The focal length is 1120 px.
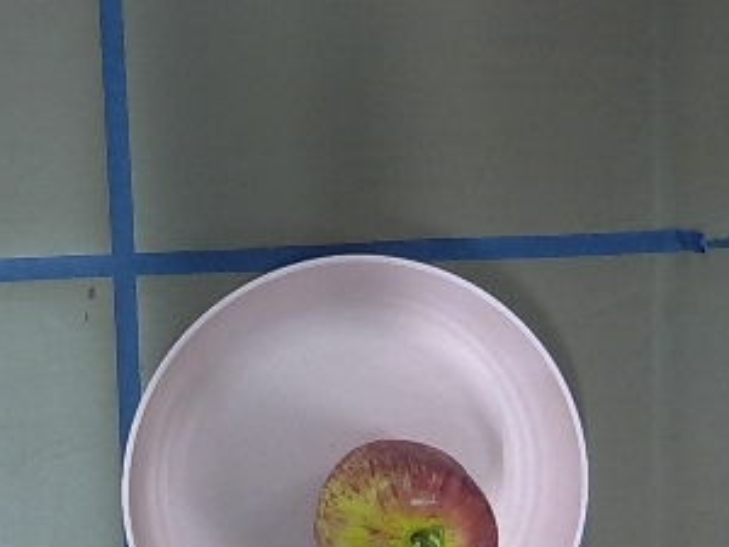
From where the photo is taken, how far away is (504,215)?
1.679 feet

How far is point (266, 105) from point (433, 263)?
0.102 metres

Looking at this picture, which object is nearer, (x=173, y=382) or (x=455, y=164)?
(x=173, y=382)

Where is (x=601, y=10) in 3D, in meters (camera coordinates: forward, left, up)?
(0.513, -0.103, 0.115)

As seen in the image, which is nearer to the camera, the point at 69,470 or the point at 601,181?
the point at 69,470

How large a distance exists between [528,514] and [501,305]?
0.319ft

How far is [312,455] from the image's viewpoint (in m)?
0.499

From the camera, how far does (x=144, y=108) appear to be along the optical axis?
0.480 m

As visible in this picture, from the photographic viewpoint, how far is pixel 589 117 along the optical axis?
515mm

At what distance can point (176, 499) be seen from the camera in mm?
486

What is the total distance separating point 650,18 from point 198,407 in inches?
10.33

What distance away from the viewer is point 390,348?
1.645 feet

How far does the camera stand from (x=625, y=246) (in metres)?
0.522

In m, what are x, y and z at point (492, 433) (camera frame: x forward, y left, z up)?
(0.511, -0.056, -0.072)

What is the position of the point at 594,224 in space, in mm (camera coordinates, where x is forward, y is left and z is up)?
(519, -101, 22)

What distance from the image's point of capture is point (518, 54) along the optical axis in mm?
508

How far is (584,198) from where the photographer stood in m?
0.517

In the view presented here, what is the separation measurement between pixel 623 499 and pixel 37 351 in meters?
0.273

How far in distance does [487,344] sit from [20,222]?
0.688 ft

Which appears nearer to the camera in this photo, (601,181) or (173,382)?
(173,382)

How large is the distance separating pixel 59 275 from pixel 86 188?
40 mm
